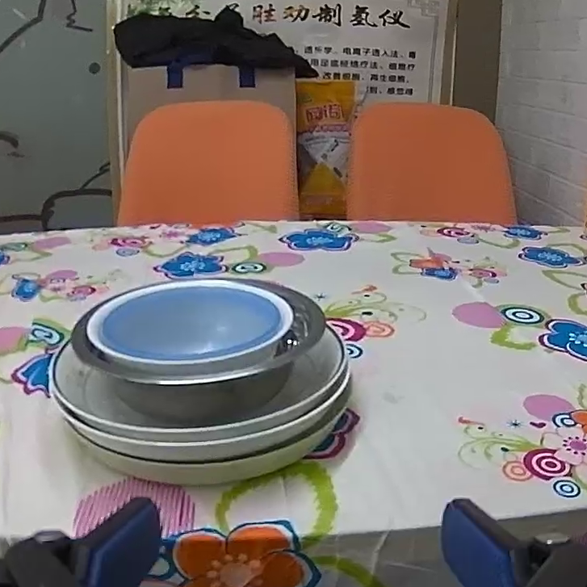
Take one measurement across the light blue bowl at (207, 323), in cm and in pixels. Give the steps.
Actual span ~ 11.5 cm
Opposite edges: (87, 333), (292, 319)
Span in pixels = sqrt((292 - 87)**2 + (333 - 319)**2) = 205 px
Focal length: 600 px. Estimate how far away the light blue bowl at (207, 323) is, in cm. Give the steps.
Depth = focal length * actual span / span in pixels = 600 * 11.5 / 205 = 33.7 cm
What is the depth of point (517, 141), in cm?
148.2
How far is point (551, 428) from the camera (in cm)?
35.4
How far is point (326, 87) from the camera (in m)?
1.505
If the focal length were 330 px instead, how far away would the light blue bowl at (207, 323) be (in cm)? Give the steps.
Depth = focal length * actual span / span in pixels = 330 * 11.5 / 205 = 18.5 cm
